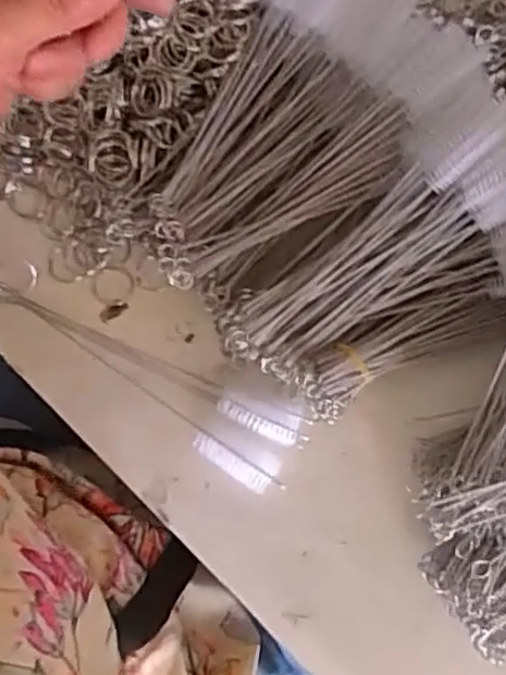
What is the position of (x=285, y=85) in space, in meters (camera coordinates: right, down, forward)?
(0.022, -0.151, 0.444)

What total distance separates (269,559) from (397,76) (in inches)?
11.35

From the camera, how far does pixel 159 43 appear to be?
1.512ft

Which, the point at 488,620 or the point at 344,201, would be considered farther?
the point at 344,201

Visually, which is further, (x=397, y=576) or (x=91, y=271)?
(x=91, y=271)

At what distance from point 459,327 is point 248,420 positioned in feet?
0.443

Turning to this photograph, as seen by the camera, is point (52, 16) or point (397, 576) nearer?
point (52, 16)

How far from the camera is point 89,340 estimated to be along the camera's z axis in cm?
44.3

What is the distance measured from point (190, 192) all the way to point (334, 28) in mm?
133

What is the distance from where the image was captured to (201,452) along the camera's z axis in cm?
41.7

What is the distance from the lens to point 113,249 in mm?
465

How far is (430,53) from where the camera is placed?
410mm

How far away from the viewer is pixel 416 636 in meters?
0.378

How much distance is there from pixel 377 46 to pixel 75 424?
0.287 metres

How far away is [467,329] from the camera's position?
40.6cm

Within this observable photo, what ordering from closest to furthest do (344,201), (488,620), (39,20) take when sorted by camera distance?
1. (39,20)
2. (488,620)
3. (344,201)

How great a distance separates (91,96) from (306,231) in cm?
16.8

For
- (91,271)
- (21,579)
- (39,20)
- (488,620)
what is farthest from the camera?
(91,271)

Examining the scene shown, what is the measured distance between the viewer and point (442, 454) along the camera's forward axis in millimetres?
396

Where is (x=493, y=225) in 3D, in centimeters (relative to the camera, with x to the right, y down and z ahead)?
(13.1, -6.0, 37.8)

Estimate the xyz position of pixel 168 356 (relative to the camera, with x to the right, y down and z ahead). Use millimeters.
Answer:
(-50, 13, 443)

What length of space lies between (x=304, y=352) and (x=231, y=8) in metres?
0.211

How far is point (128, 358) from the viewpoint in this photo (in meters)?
0.439
